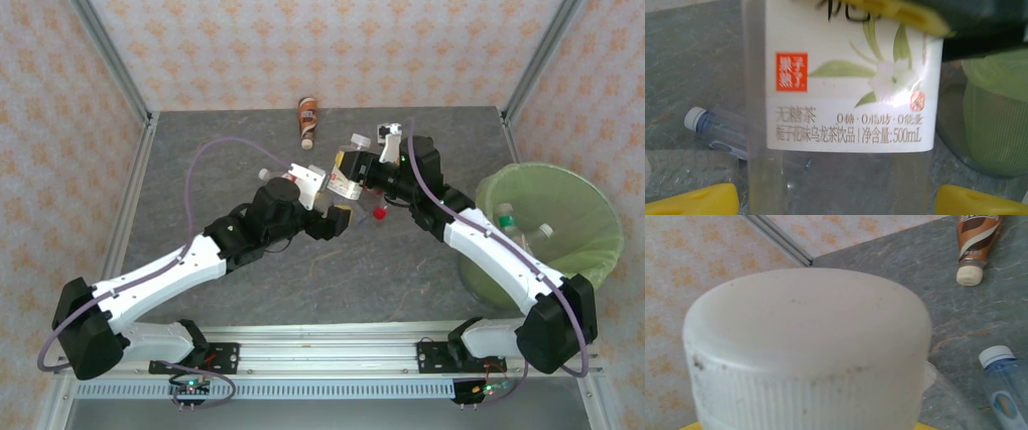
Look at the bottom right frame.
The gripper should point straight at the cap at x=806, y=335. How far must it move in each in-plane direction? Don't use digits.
left by zero centimetres and up by five centimetres

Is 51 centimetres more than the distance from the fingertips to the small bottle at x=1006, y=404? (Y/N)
Y

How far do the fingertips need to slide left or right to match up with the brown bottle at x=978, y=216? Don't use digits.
right by twenty-four centimetres

